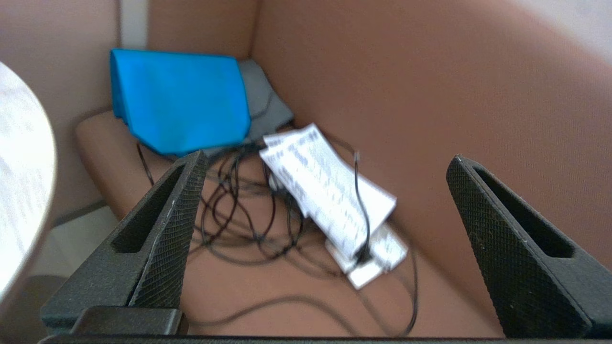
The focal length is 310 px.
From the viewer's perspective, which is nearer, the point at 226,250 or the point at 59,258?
the point at 226,250

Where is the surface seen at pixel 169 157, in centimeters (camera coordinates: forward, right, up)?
(70.0, -31.6, 3.5)

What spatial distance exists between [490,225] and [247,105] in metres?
0.738

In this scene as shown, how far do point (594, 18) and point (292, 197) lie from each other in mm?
575

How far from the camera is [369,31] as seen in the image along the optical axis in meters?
0.606

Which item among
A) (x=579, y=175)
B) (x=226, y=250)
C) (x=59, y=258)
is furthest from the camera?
(x=59, y=258)

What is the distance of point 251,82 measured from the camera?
78.5cm

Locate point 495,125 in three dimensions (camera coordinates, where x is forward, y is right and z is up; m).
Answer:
(0.531, 0.328, 0.082)

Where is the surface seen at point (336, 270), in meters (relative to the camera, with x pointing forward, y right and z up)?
(0.664, 0.063, -0.210)

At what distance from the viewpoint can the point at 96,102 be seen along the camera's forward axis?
2.593ft

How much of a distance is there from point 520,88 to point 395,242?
409 mm

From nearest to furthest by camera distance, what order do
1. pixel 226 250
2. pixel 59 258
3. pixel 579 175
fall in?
pixel 579 175, pixel 226 250, pixel 59 258

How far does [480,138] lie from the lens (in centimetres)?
55.6

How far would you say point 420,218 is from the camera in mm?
716

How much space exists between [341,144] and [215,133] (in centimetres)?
30.6

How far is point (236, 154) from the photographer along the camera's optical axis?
72.6cm

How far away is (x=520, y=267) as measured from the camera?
76 millimetres

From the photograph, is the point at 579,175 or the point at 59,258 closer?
the point at 579,175

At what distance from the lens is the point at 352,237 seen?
661 millimetres

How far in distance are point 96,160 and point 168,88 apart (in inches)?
9.01

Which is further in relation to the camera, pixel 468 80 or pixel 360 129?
pixel 360 129

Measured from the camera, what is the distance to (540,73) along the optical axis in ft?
1.519

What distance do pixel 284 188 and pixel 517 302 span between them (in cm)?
61.1
